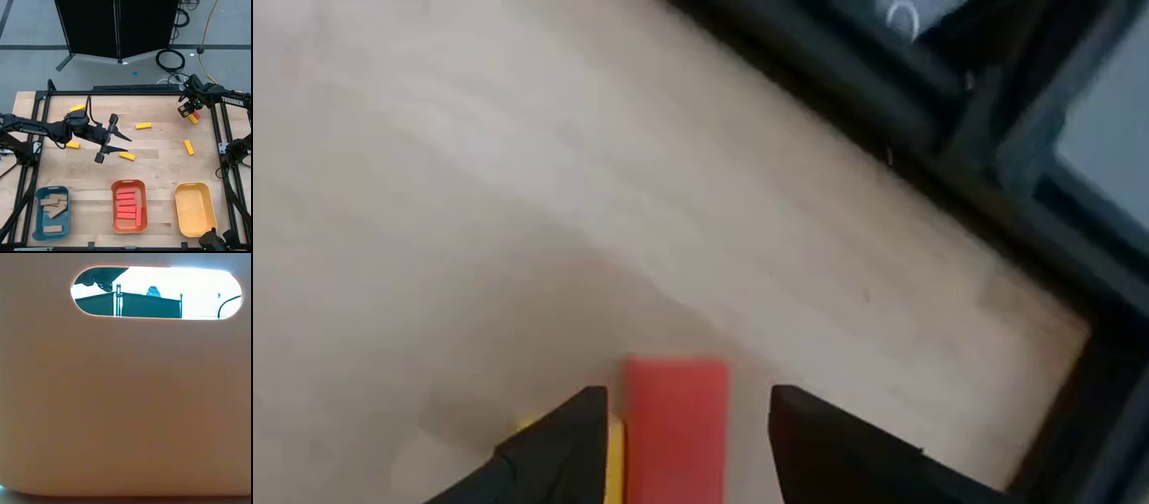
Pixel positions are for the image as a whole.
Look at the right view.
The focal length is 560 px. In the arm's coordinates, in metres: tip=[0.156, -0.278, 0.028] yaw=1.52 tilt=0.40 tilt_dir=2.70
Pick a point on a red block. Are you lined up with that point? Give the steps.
Red block: pixel (675, 465)
Where the gripper would land: (666, 387)
Error right in the picture ≈ 0.003 m
Error up in the picture ≈ -0.020 m
Picture right, in the arm's axes = (cos(yaw), sin(yaw)) = (cos(1.52), sin(1.52)) = (0.051, 0.999)
Picture up, in the arm's axes = (-sin(yaw), cos(yaw)) = (-0.999, 0.051)
Move = error right × picture right + error up × picture up = 0.003 × (0.051, 0.999) + (-0.020) × (-0.999, 0.051) = (0.020, 0.002) m
Goal = tip + move = (0.156, -0.278) + (0.020, 0.002) = (0.176, -0.276) m
Distance to move = √(0.020² + 0.002²) = 0.02010 m
Lined up (within 0.02 m)? 0.02010 ≥ 0.02, so no
